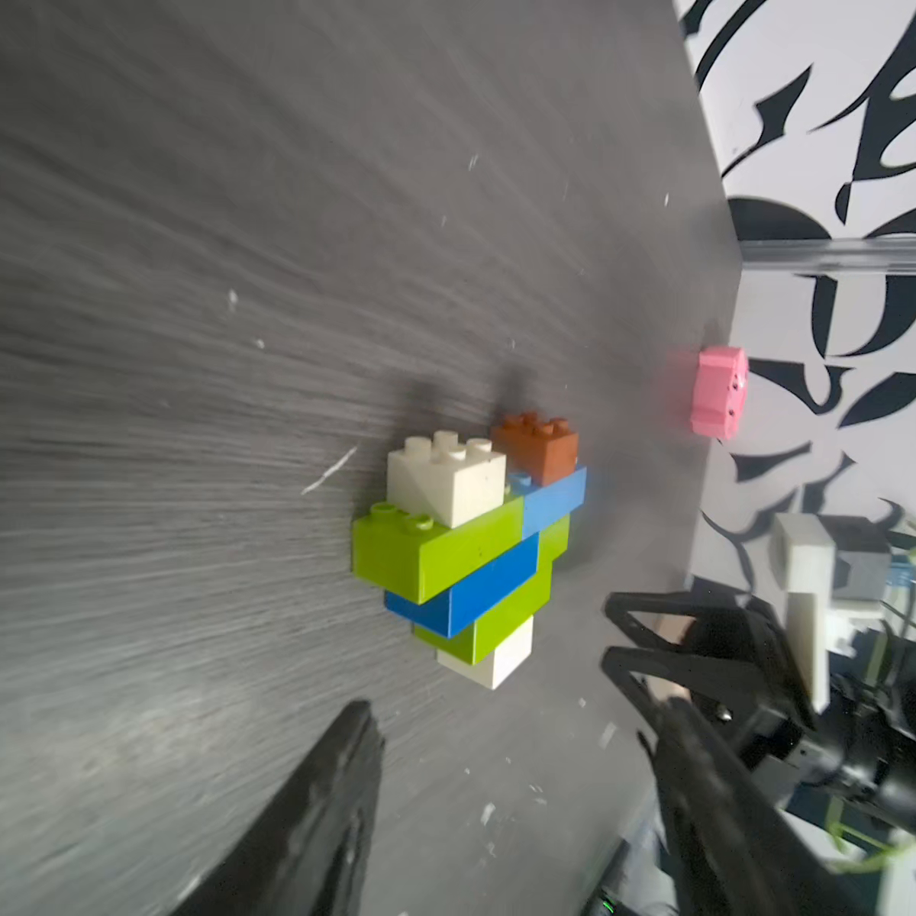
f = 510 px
(1) Quick check: the green brick located at (411, 555) or the orange brick located at (537, 446), which is closer to the claw?
Solution: green brick
